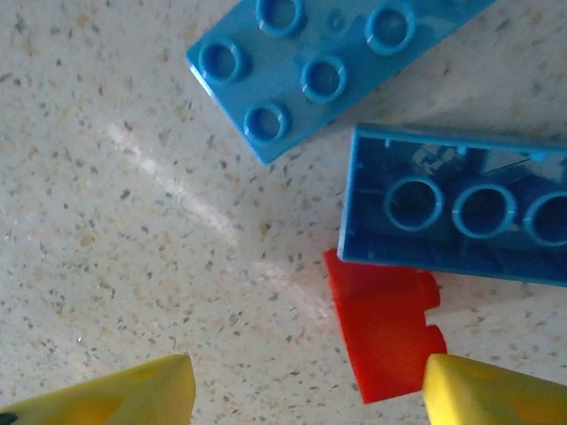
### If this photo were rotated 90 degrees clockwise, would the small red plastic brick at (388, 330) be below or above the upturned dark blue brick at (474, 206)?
Above.

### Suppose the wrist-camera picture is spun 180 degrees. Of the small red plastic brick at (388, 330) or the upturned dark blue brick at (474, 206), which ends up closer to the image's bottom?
The upturned dark blue brick.

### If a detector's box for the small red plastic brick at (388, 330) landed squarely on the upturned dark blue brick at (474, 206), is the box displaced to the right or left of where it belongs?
Right.

